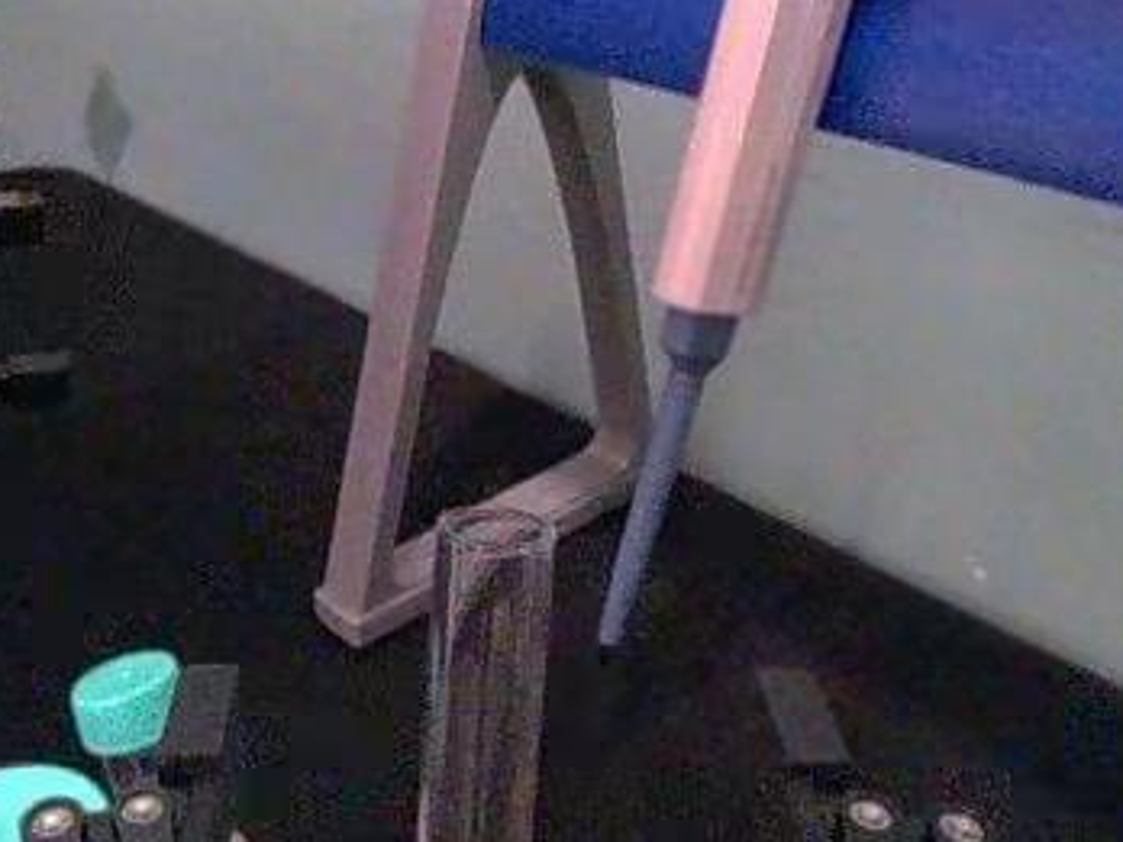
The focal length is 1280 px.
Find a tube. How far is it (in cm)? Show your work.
Pixel: (492, 640)
Edge pixels: (424, 737), (540, 746)
Span in pixels = sqrt((540 - 424)^2 + (746 - 737)^2) = 116 px
Real span ≈ 1.8 cm
Distance from the camera = focal length * real span / span in pixels = 1280 * 1.8 / 116 = 19.9 cm
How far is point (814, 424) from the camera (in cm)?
49.0
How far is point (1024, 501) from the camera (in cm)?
43.3
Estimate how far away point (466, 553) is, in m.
0.189
